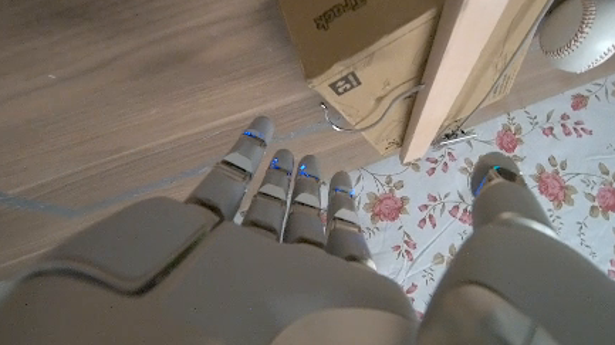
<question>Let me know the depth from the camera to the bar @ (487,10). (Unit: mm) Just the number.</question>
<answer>152</answer>
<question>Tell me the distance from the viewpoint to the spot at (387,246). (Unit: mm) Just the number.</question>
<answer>624</answer>
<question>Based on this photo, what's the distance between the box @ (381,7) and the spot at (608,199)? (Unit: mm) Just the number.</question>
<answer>716</answer>
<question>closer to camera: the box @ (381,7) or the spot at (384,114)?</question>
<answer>box @ (381,7)</answer>
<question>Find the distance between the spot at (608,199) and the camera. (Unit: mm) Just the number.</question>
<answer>594</answer>
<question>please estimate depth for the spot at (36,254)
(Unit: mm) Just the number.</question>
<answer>476</answer>
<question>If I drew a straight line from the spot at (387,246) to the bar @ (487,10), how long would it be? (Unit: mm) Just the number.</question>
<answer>522</answer>
